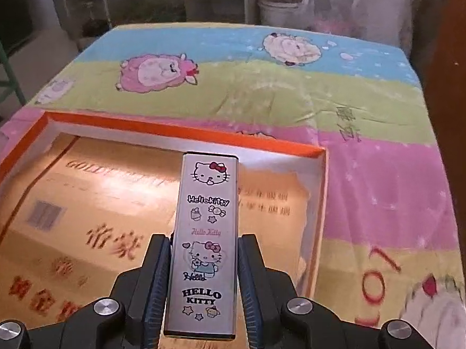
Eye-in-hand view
(1) Give me the width of the flat white Hello Kitty box at column 205, row 247, please. Measure in meters. Round it. Just the number.
Solution: 0.02
(2) What's the distance to the orange-rimmed shallow box at column 318, row 215 from the camera position (meters)? Round it. Just the number.
Solution: 0.22
(3) Please tell me the depth of the flat white Hello Kitty box at column 205, row 247 as seen from the camera. Measure in meters. Round it. Just the number.
Solution: 0.12
(4) Compute the norm of the vector from the flat white Hello Kitty box at column 205, row 247 to the orange-rimmed shallow box at column 318, row 215. Measure in meters. Round it. Just the number.
Solution: 0.13
